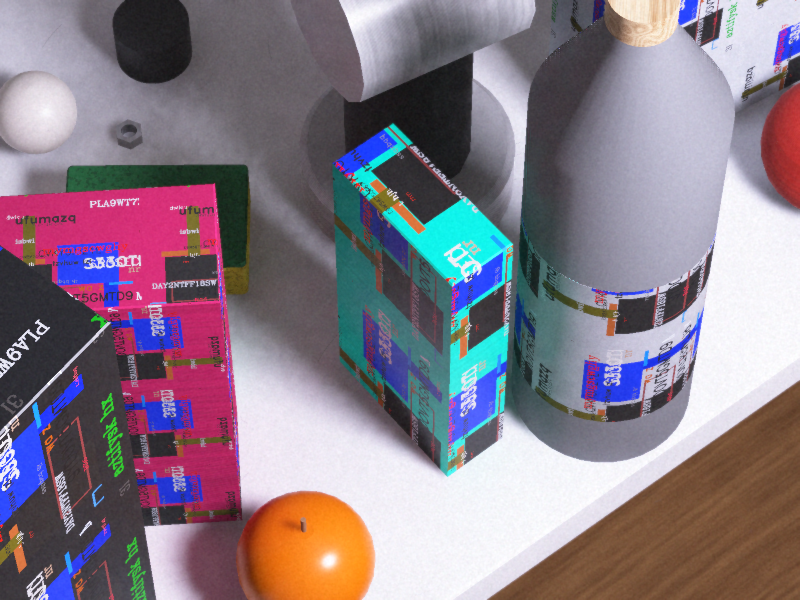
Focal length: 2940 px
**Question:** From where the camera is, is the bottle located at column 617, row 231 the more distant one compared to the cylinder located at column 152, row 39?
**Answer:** No.

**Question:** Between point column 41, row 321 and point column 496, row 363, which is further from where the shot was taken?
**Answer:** Point column 496, row 363 is further.

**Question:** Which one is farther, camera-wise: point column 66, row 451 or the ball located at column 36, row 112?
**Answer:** The ball located at column 36, row 112, it's more distant.

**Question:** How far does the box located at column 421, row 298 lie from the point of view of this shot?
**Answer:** 4.3 ft.

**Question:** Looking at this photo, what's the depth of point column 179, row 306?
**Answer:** Its depth is about 4.1 ft.

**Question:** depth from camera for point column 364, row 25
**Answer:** Maybe 4.3 ft.

